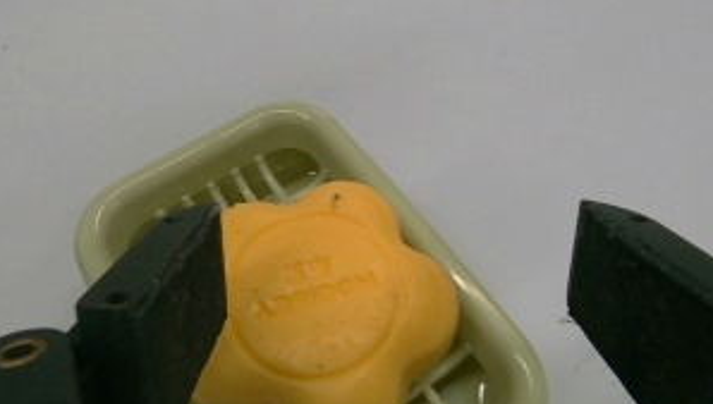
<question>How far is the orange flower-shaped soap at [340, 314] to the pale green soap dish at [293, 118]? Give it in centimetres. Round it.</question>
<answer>7cm</answer>
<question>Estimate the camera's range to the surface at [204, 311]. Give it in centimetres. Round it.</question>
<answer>8cm</answer>
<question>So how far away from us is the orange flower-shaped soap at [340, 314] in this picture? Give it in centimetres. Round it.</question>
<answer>11cm</answer>
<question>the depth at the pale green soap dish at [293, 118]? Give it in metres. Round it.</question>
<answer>0.16m</answer>
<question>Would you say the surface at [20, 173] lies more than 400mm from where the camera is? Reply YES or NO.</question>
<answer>NO</answer>
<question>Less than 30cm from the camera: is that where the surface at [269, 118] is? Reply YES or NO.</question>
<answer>YES</answer>
